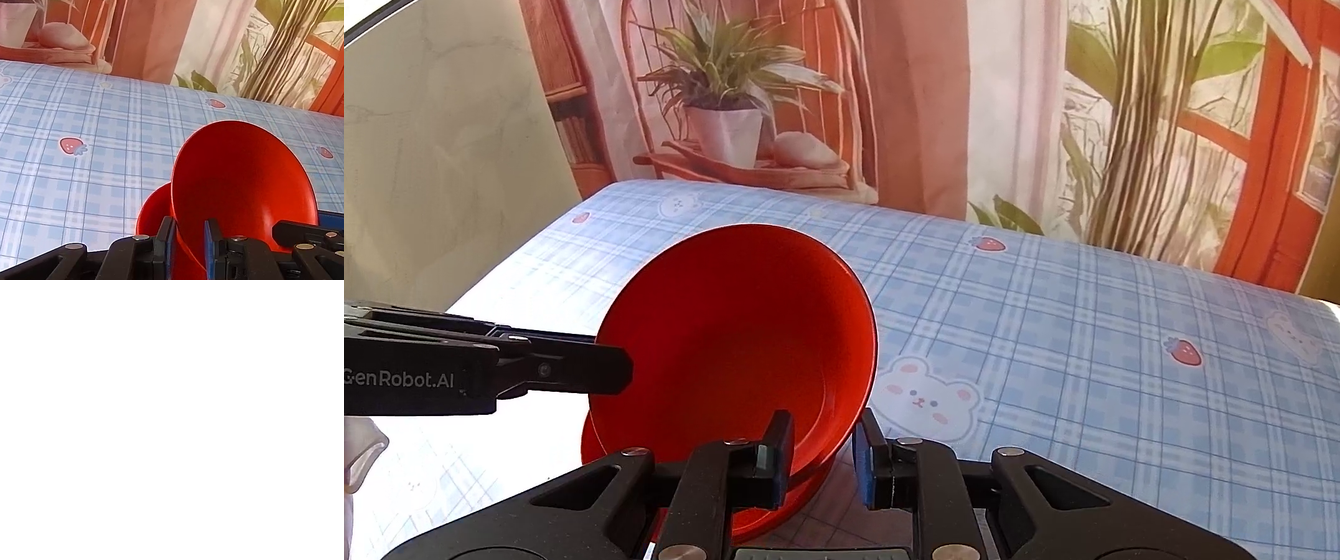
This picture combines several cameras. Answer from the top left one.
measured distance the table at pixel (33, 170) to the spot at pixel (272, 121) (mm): 327
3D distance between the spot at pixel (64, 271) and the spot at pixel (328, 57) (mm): 541
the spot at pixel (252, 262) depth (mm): 82
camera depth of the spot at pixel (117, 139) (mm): 317
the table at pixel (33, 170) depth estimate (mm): 256
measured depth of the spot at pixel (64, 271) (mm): 75
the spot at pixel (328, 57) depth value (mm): 480
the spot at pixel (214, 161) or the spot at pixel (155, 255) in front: spot at pixel (155, 255)
